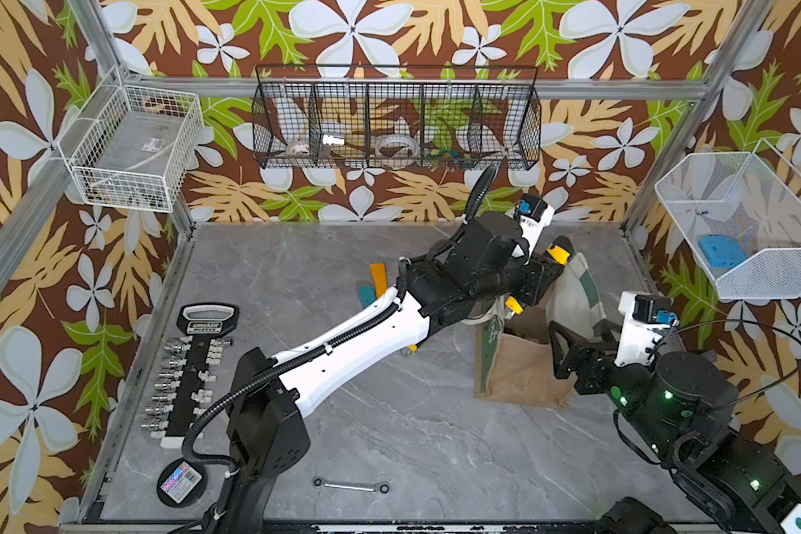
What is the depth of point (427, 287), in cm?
56.2
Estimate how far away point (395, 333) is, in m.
0.521
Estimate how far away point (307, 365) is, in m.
0.486
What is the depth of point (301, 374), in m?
0.486
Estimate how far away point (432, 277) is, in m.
0.572
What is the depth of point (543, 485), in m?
0.830
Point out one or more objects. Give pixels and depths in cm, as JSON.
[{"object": "white mesh basket", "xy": [756, 228], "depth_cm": 83.3}, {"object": "black wire basket", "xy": [434, 116], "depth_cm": 97.9}, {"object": "blue object in basket", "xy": [721, 251], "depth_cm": 81.8}, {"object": "socket set rail", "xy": [199, 325], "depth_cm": 101.3}]
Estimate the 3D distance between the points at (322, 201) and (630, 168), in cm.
76.4
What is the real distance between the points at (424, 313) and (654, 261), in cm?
91.5
